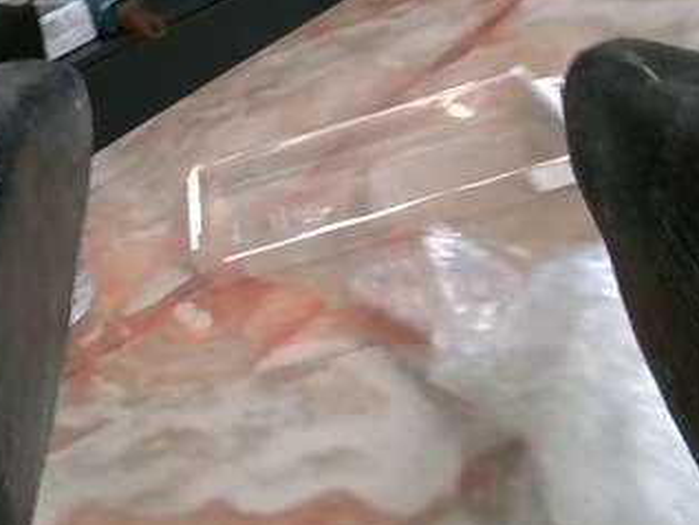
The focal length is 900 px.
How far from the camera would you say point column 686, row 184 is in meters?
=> 0.077
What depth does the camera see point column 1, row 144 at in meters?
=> 0.068
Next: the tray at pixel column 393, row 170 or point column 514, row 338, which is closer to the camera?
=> point column 514, row 338
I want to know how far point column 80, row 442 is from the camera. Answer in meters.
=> 0.310
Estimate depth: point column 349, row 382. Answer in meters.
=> 0.303
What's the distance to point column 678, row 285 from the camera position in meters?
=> 0.080
